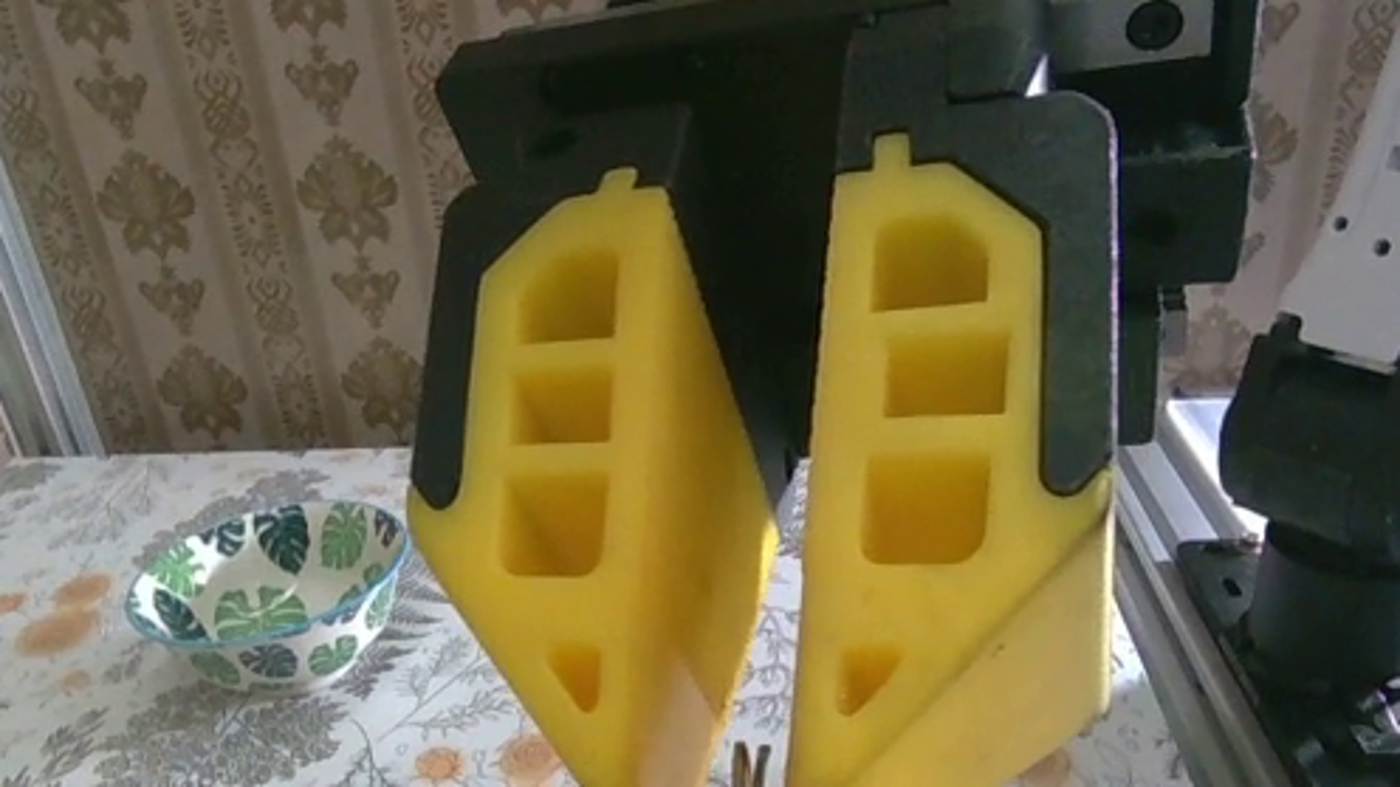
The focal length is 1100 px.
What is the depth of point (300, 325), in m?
0.76
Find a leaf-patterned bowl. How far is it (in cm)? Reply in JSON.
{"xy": [269, 599], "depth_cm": 54.2}
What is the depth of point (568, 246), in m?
0.11
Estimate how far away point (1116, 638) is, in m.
0.50
